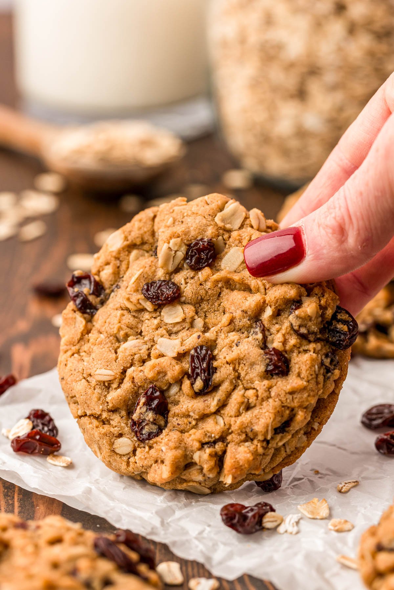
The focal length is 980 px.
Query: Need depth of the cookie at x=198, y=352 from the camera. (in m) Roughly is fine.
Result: 0.24 m.
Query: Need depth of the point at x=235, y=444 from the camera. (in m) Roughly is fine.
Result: 0.23 m.
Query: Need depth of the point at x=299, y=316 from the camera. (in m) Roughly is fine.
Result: 0.24 m.
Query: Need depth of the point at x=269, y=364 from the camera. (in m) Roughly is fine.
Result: 0.24 m.
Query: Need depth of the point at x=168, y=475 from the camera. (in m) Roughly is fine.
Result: 0.23 m.
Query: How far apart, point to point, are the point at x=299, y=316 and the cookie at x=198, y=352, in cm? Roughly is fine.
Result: ~3 cm
